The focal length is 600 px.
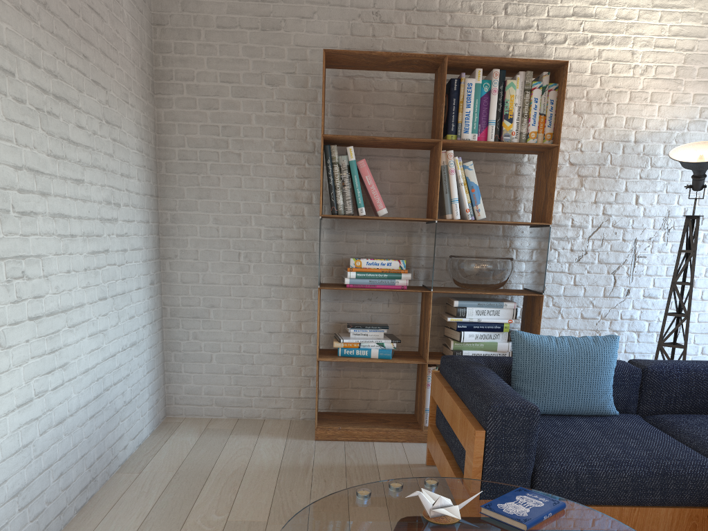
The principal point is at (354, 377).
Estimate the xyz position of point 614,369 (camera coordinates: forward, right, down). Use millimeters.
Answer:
(2910, 1257, -40)

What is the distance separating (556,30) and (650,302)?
5.84 ft

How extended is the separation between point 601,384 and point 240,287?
2.23 metres

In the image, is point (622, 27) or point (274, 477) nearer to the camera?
point (274, 477)

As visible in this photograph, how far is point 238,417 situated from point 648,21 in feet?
11.5

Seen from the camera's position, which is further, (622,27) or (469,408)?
(622,27)

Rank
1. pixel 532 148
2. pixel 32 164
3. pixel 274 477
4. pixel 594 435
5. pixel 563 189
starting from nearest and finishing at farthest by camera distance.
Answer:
pixel 32 164
pixel 594 435
pixel 274 477
pixel 532 148
pixel 563 189

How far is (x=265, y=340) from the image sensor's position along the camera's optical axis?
394cm

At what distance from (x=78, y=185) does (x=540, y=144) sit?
2.38 meters

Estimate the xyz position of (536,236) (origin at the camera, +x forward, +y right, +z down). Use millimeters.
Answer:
(3660, 1106, -856)

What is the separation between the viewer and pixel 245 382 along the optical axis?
13.1 ft

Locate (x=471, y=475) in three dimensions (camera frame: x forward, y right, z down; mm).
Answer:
(2280, 446, 369)

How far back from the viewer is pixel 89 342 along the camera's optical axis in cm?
271

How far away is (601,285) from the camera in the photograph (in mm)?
3935

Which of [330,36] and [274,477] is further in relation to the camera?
[330,36]

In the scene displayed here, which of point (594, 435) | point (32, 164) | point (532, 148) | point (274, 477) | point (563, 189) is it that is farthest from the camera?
point (563, 189)

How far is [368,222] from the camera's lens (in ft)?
12.5

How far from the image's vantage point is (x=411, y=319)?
3.95 metres

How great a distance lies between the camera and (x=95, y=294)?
2.76 meters

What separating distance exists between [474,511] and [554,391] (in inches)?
47.8

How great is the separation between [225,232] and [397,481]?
2.37 meters

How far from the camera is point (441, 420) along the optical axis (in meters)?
3.02

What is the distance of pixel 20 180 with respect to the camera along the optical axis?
2.08m
